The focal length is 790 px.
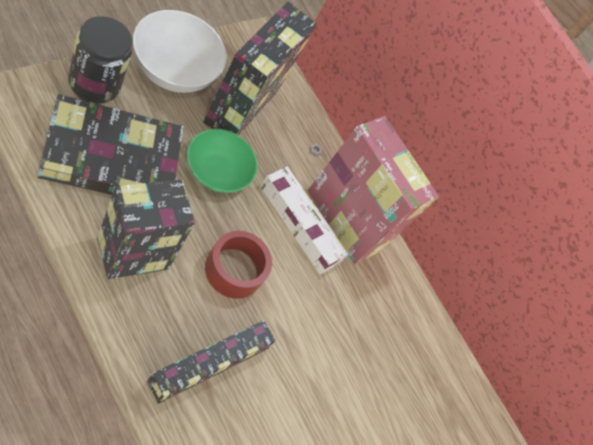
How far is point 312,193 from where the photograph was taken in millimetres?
1394

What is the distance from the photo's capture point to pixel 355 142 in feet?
4.096

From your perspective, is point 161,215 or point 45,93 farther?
point 45,93

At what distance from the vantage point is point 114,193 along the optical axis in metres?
1.093

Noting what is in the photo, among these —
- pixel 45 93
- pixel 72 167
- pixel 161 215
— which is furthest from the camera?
pixel 45 93

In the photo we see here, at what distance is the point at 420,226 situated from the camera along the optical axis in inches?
64.06

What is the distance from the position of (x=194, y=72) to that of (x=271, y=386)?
0.580 metres

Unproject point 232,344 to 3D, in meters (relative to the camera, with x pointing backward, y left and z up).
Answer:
(-1.175, 0.095, -0.181)

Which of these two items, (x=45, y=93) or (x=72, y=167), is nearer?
(x=72, y=167)

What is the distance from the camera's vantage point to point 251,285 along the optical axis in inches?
48.24

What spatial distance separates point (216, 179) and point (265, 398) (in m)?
0.378

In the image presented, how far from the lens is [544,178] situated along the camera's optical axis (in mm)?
1325

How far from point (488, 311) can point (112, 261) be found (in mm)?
758

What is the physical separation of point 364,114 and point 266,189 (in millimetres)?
398

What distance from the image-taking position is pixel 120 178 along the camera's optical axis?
1.243 meters

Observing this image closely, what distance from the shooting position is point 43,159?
121.0cm

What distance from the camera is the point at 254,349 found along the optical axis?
1184 millimetres

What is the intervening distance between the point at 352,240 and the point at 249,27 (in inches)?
19.08

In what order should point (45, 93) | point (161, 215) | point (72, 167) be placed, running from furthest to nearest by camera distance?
point (45, 93) → point (72, 167) → point (161, 215)

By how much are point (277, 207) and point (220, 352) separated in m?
0.300

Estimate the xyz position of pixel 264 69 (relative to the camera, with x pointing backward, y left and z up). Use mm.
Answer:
(-1233, 50, 239)

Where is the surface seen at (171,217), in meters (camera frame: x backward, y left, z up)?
(-1.094, 0.172, 0.007)
